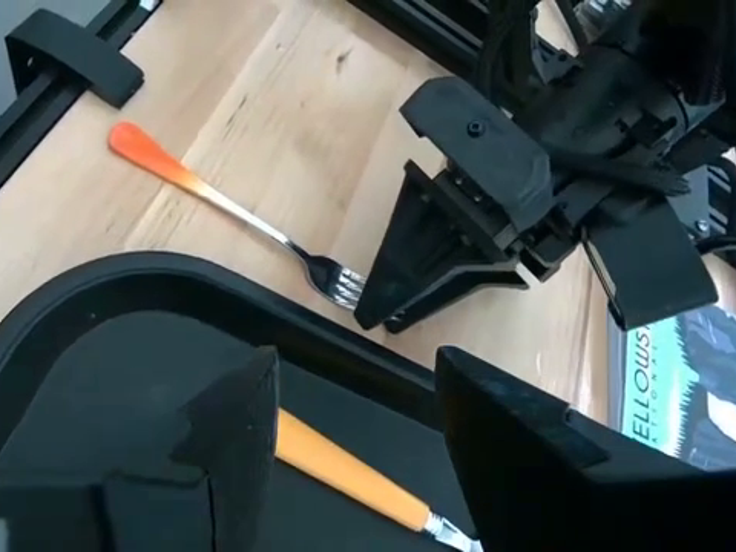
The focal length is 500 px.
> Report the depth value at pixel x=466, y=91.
168 mm
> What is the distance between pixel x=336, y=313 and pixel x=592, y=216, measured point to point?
127 mm
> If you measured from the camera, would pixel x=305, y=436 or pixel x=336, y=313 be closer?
Pixel x=305, y=436
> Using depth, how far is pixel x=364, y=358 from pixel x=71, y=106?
192 mm
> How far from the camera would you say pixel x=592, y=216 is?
217 mm
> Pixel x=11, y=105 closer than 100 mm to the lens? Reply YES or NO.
NO
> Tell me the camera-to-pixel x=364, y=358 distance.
236 mm
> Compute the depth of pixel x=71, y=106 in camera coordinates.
233 mm
